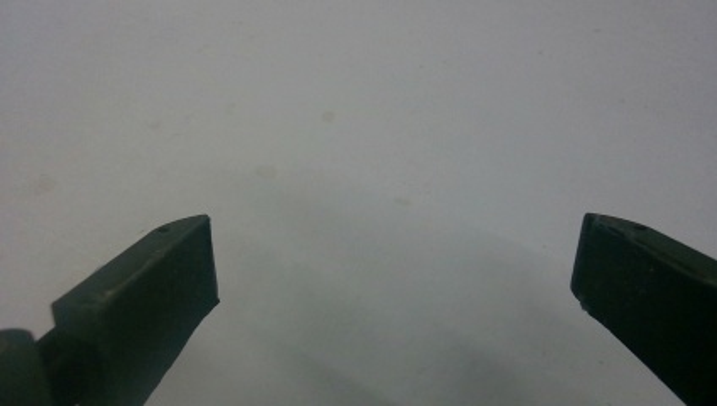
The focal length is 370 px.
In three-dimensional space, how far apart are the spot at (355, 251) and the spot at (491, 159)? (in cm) 7.8
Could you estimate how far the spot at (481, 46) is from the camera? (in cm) 21.8
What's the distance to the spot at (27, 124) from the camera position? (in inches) 6.6
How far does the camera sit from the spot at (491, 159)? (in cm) 16.7
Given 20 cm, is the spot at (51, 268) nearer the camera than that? Yes.
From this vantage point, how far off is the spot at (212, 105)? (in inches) 7.1
